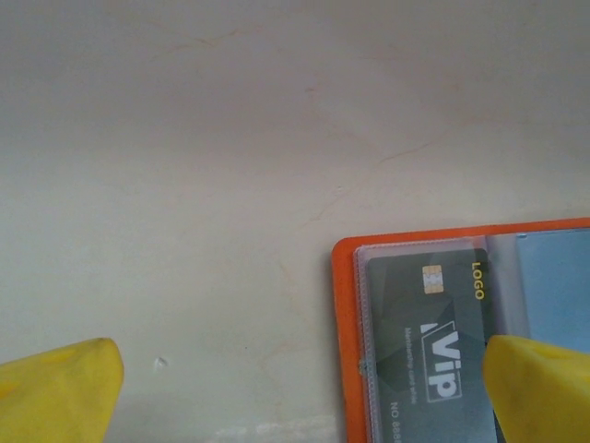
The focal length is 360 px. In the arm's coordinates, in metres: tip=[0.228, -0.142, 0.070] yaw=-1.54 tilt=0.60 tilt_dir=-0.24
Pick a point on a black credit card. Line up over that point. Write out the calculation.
Black credit card: at (433, 327)
Where the gripper would land: (277, 323)
Gap right in the picture ≈ 0.062 m
Gap up in the picture ≈ -0.003 m
Picture right, in the arm's axes = (cos(yaw), sin(yaw)) = (cos(-1.54), sin(-1.54)) = (0.031, -1.000)
Picture up, in the arm's axes = (-sin(yaw), cos(yaw)) = (1.000, 0.031)
Move = gap right * picture right + gap up * picture up = 0.062 * (0.031, -1.000) + (-0.003) * (1.000, 0.031) = (-0.001, -0.062) m
Target = tip + move = (0.228, -0.142) + (-0.001, -0.062) = (0.227, -0.204) m
Length of the move = sqrt((-0.001)^2 + (-0.062)^2) = 0.062 m
Already lined up (within 0.02 m)? 0.062 >= 0.02, so no
